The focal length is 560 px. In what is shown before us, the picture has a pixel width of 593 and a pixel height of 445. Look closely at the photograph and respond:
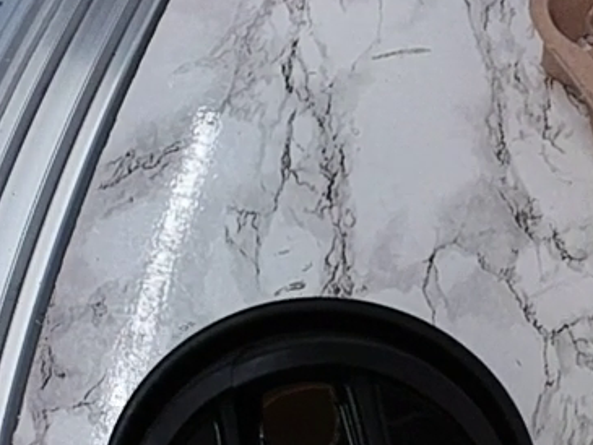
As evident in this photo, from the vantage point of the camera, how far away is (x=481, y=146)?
0.240 metres

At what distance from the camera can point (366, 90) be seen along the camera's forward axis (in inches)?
9.87

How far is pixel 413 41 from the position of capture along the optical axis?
260mm

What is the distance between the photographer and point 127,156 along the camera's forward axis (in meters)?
0.244

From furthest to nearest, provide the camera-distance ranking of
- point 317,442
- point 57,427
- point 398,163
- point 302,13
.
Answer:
point 302,13 → point 398,163 → point 57,427 → point 317,442

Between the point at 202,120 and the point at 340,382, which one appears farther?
the point at 202,120

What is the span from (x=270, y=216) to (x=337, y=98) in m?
0.064

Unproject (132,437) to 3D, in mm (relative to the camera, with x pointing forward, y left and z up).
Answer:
(93, 30, -38)

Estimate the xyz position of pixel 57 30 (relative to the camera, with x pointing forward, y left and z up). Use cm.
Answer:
(27.2, 12.9, 10.4)

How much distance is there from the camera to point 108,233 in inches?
9.15

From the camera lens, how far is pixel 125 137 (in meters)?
0.247

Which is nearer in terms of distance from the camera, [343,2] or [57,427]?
[57,427]

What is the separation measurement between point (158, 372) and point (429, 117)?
18.6cm

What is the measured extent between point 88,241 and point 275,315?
156 millimetres

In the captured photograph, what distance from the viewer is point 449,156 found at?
0.239 meters

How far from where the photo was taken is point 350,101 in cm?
24.9

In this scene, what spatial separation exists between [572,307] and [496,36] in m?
0.139

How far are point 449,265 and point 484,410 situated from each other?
133 millimetres

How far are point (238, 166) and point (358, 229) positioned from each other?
5.8 cm

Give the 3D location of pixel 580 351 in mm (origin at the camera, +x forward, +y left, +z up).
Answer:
(209, -119, -53)

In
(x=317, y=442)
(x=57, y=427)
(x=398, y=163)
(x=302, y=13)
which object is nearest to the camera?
(x=317, y=442)

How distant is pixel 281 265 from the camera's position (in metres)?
0.226

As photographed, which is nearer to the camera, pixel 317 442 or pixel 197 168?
pixel 317 442
